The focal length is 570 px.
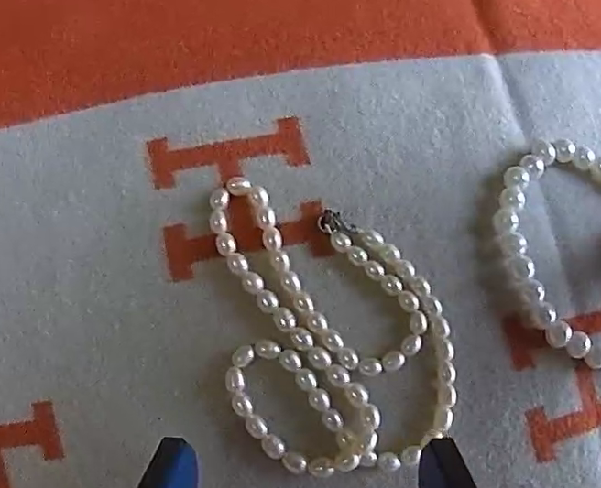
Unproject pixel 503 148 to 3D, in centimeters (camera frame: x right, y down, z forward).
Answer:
(6.3, -3.1, 16.8)

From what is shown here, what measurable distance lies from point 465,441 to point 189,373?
7.8 cm

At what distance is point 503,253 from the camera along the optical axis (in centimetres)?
15.6

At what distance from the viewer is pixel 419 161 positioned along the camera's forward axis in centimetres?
16.5

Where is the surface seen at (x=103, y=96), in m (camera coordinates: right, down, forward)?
(-0.062, -0.047, 0.165)

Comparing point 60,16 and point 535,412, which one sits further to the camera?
point 60,16

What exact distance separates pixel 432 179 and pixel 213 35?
84mm

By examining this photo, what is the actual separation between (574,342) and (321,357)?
7.5 cm

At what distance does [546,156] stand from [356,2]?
0.08m

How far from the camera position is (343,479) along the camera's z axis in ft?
0.46

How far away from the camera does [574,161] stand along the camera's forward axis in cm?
16.5

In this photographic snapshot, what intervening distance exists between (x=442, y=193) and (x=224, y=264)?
0.07 meters

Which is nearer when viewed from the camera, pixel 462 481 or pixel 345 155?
pixel 462 481

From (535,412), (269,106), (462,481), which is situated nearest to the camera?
(462,481)

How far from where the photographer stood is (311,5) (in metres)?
0.18

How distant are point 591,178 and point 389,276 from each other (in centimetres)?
7.9

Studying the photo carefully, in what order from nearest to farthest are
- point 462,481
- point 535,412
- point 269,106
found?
point 462,481 < point 535,412 < point 269,106

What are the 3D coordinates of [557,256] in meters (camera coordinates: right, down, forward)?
(0.078, 0.003, 0.159)

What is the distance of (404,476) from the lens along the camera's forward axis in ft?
0.46

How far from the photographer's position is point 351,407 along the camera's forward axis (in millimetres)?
144

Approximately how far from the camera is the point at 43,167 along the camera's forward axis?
15.8 centimetres

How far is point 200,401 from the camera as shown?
0.469ft

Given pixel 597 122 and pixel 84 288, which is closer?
pixel 84 288
